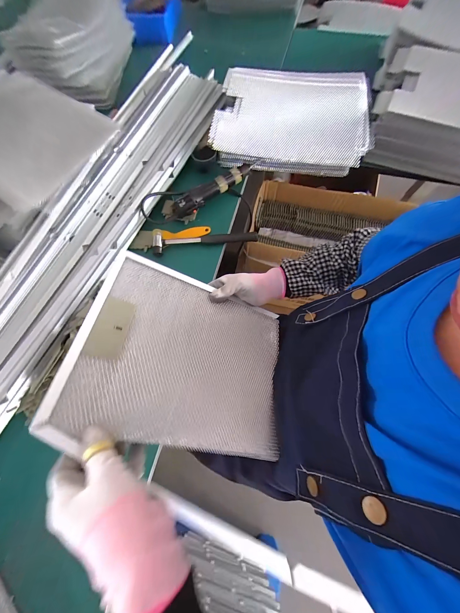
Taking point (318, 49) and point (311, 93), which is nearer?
point (311, 93)

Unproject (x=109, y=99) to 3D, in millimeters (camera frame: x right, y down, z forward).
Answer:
(-339, -583, 642)

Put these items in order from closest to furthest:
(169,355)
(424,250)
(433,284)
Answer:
(433,284) < (424,250) < (169,355)

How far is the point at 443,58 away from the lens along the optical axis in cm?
49.9

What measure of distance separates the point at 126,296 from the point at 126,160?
40.4cm

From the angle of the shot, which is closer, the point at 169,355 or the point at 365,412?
the point at 365,412

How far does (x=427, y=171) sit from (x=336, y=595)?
779mm

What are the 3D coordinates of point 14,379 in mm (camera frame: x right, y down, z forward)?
(-381, 129, 404)

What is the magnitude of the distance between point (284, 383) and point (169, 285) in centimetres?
24.4

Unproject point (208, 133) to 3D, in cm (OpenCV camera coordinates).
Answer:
(-5.3, -42.7, 56.1)

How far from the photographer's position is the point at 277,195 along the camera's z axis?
2.481 feet

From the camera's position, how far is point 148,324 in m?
0.337

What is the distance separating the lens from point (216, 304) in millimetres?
431

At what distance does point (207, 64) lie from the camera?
26.26 inches

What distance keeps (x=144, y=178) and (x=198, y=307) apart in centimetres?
36.1

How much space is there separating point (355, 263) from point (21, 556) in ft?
2.507

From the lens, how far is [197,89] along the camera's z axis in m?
0.569

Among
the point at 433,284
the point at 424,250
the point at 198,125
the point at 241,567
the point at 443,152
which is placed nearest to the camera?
the point at 433,284

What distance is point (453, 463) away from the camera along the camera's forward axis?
139mm

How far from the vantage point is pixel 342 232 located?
0.749 metres

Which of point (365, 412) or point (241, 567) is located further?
point (241, 567)

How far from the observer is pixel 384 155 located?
0.524 m
